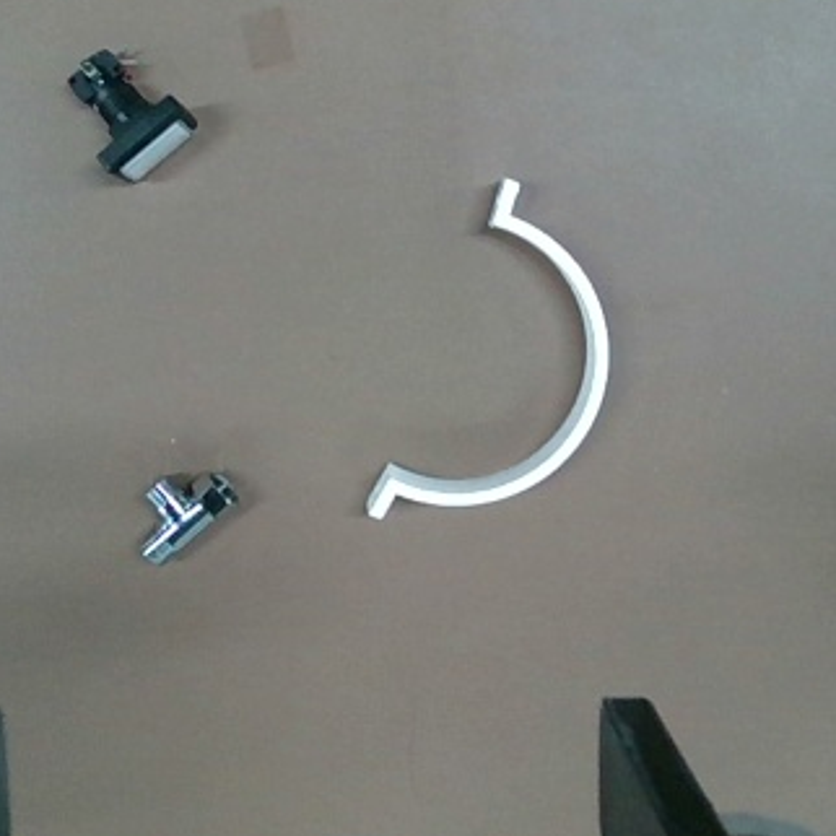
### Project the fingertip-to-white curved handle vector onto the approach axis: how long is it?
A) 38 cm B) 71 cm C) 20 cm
A

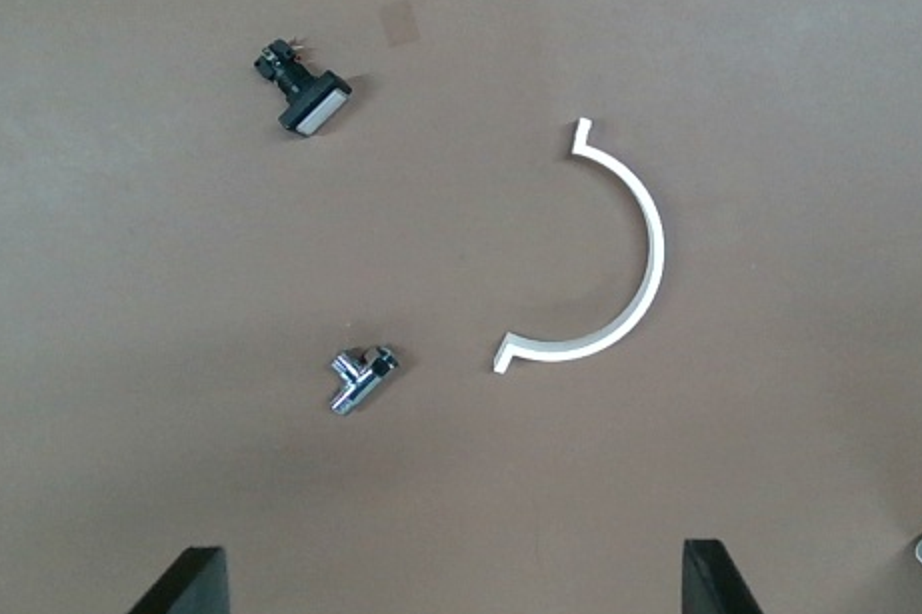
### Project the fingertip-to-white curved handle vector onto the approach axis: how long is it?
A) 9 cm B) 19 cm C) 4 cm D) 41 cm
D

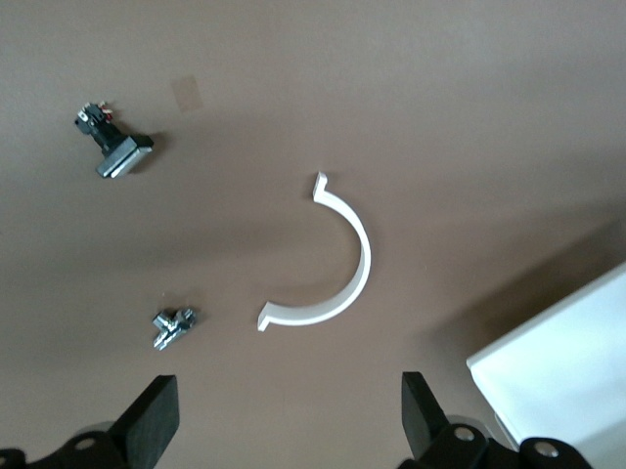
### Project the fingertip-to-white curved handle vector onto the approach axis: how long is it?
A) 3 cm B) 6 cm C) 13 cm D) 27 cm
D

